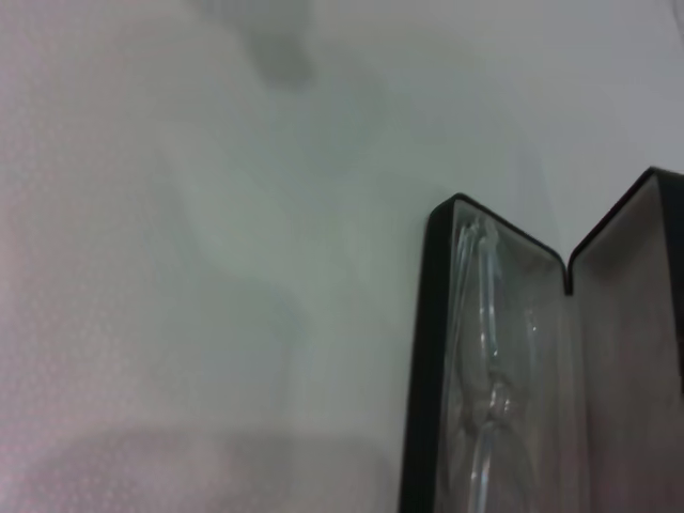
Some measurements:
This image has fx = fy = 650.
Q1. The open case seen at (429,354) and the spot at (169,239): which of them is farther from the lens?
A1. the open case seen at (429,354)

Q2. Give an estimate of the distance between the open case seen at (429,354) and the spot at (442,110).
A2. about 12 cm

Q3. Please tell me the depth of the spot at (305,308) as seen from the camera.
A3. about 20 cm

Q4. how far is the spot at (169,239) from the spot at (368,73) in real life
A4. about 12 cm

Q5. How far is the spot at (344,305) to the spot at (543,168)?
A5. about 16 cm

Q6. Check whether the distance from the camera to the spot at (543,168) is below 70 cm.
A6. yes

